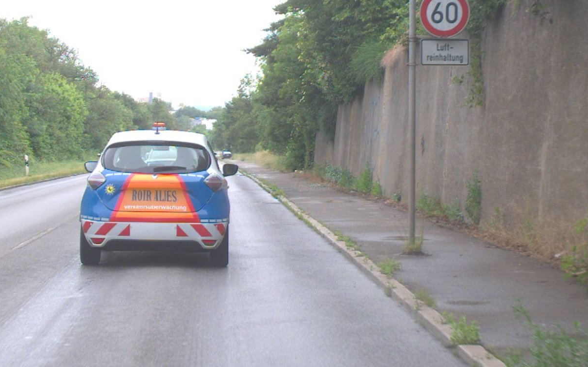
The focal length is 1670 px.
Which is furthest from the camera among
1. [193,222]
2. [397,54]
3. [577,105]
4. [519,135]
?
[397,54]

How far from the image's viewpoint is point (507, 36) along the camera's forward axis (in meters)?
24.5

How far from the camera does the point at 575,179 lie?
19207mm

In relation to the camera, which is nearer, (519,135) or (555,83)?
(555,83)

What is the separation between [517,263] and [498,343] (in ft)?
21.6

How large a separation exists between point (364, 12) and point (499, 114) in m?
17.4

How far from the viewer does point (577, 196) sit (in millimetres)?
19068

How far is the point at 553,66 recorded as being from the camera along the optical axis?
20733mm

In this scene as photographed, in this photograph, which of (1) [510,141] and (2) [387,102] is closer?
(1) [510,141]

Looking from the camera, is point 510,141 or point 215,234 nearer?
point 215,234

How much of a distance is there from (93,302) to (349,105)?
3971 cm

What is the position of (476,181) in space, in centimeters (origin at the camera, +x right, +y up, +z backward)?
(287, 3, -2642)

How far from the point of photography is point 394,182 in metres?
38.1

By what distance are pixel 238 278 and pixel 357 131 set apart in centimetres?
3363

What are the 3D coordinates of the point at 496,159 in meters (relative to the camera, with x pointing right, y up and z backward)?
(3.00, 0.36, -24.89)

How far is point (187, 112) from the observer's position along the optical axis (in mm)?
18013

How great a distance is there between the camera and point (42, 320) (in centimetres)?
1342

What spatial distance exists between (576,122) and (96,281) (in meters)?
5.77

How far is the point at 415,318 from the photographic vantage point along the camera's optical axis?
46.6ft

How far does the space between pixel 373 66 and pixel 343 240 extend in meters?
18.8

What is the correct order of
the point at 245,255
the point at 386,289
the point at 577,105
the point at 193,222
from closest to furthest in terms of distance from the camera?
the point at 386,289
the point at 193,222
the point at 577,105
the point at 245,255

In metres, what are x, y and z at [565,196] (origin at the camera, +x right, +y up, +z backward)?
(3.16, -0.15, -19.66)

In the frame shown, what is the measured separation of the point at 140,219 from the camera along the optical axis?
1799 cm
